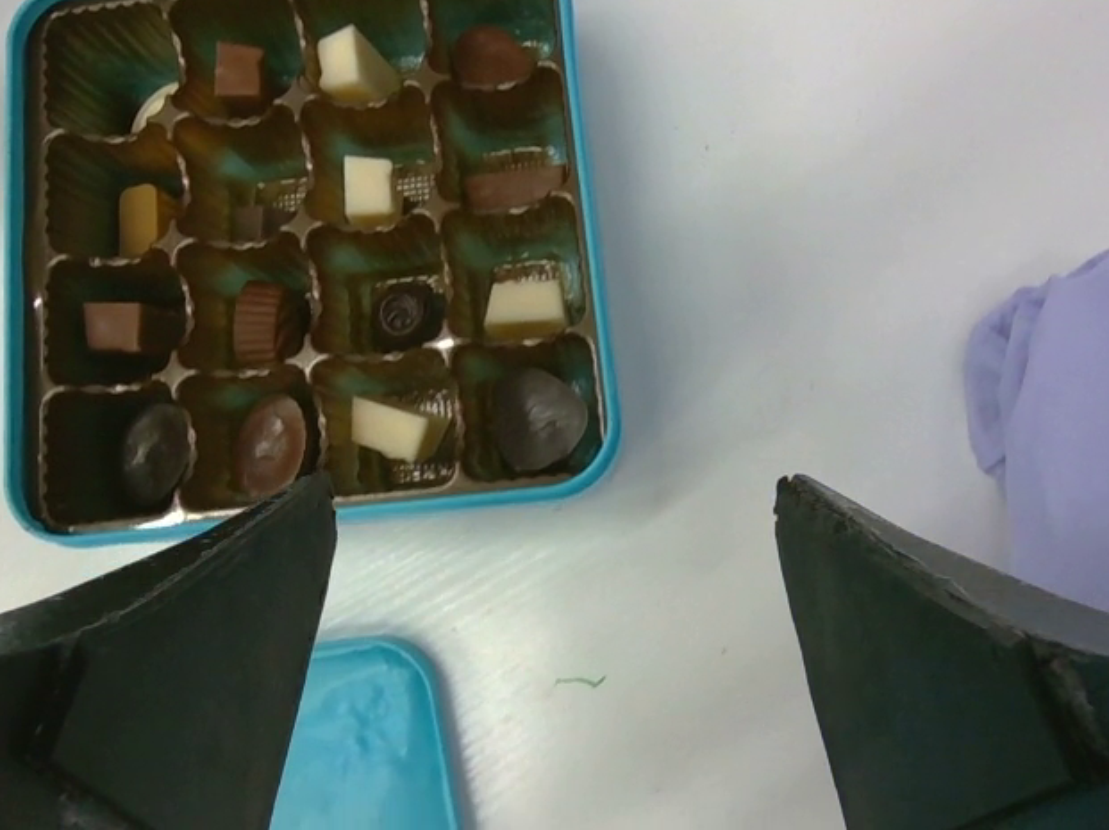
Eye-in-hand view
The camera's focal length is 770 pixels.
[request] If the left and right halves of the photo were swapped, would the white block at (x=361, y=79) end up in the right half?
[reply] Yes
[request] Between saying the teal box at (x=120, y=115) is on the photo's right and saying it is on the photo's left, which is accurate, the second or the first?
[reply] The second
